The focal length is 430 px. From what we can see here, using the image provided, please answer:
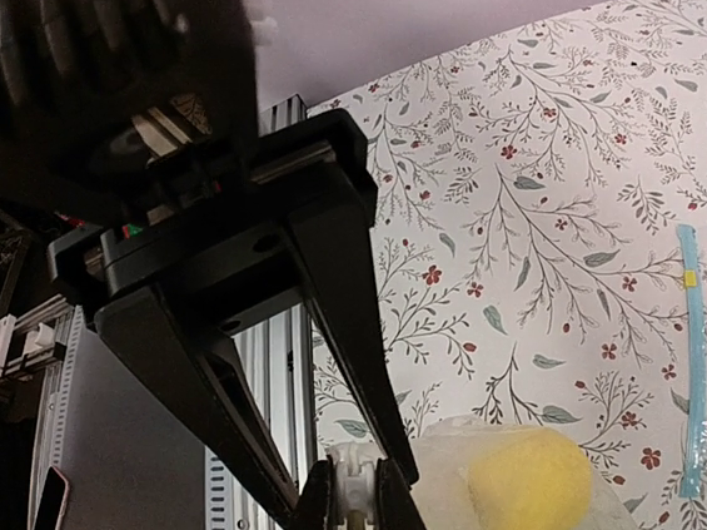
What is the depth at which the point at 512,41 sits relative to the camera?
51.6cm

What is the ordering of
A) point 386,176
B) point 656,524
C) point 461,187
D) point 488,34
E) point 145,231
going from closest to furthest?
point 145,231 < point 656,524 < point 461,187 < point 386,176 < point 488,34

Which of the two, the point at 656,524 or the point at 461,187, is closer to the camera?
the point at 656,524

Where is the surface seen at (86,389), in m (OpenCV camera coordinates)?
(-0.417, 0.196, 0.562)

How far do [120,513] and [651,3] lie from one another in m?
1.013

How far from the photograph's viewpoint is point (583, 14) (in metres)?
0.486

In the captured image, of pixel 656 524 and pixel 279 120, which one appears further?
pixel 279 120

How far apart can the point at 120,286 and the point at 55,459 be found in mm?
677

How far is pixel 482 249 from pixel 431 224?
64 millimetres

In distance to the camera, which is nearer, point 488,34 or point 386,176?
point 386,176

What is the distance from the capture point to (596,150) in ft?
1.259

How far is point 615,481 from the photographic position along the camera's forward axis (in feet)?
0.813

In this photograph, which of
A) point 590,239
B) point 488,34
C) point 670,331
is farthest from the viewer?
point 488,34

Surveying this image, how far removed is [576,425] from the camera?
0.927 ft

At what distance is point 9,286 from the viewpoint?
8.629 ft

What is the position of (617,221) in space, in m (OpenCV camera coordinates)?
(0.244, -0.039, 0.342)

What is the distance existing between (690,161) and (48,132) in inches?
18.89

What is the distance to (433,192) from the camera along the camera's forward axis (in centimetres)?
45.2

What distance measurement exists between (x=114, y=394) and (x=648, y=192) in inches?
27.56

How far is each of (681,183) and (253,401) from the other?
1.362 feet

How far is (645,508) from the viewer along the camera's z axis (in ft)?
0.744

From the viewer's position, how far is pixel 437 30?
578 mm

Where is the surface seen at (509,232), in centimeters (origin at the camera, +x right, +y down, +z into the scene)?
(14.9, -3.1, 38.8)
